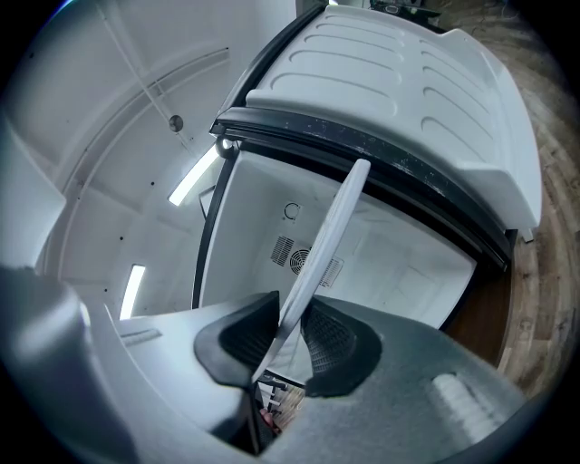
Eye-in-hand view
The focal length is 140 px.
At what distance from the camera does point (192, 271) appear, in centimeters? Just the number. 316.4
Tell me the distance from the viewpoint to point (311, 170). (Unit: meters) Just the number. 0.158
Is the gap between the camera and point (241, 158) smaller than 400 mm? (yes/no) yes
